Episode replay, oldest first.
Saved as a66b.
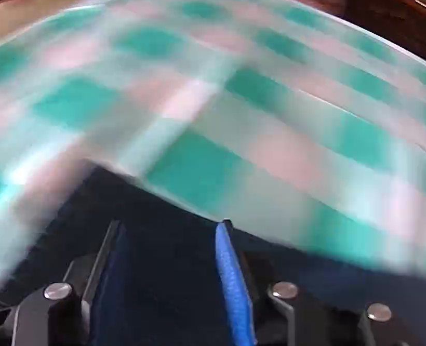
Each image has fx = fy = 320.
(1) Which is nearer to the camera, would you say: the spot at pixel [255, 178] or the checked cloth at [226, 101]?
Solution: Between the spot at pixel [255, 178] and the checked cloth at [226, 101], the one that comes first in depth is the spot at pixel [255, 178].
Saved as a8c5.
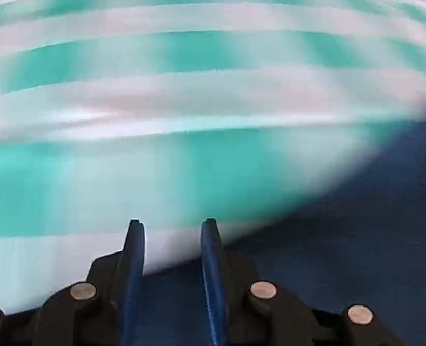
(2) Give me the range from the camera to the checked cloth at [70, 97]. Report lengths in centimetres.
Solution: The depth at the checked cloth at [70, 97] is 18.3 centimeters.
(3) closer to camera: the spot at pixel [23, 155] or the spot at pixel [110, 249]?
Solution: In the depth comparison of the spot at pixel [23, 155] and the spot at pixel [110, 249], the closer one is the spot at pixel [110, 249].
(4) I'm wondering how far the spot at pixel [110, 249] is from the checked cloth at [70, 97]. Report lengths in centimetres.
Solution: The distance from the checked cloth at [70, 97] to the spot at pixel [110, 249] is 10.7 centimeters.
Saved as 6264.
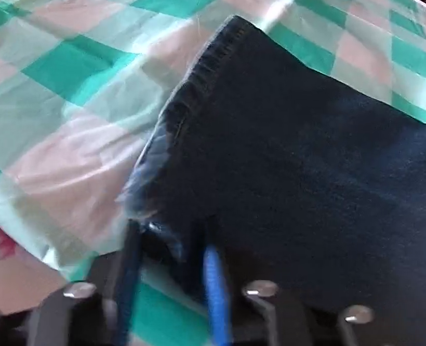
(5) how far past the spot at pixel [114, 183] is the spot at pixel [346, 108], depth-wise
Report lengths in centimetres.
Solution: Relative to the camera, the spot at pixel [346, 108] is deeper than the spot at pixel [114, 183] by 4.1 centimeters.
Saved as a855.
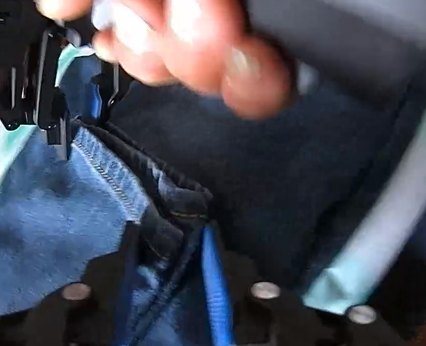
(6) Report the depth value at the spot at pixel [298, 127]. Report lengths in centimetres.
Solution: The camera sees the spot at pixel [298, 127] at a depth of 15.8 centimeters.
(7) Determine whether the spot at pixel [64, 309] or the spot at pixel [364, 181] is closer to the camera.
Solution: Of the spot at pixel [64, 309] and the spot at pixel [364, 181], the shallower in depth is the spot at pixel [64, 309].
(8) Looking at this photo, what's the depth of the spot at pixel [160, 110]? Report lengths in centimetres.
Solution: The depth of the spot at pixel [160, 110] is 19.1 centimeters.
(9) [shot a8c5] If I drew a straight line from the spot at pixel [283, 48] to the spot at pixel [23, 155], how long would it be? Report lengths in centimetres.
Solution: The estimated distance from the spot at pixel [23, 155] to the spot at pixel [283, 48] is 20.2 centimeters.
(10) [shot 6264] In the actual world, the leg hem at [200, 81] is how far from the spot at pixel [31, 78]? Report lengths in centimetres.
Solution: Measured point to point, the leg hem at [200, 81] and the spot at pixel [31, 78] are 10.2 centimeters apart.
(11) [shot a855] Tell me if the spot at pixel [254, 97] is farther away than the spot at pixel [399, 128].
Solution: nope
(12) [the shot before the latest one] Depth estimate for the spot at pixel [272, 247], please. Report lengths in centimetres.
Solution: The depth at the spot at pixel [272, 247] is 11.9 centimeters.
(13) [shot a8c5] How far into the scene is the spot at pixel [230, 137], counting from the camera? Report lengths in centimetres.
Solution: Looking through the camera, the spot at pixel [230, 137] is about 17.3 centimeters away.
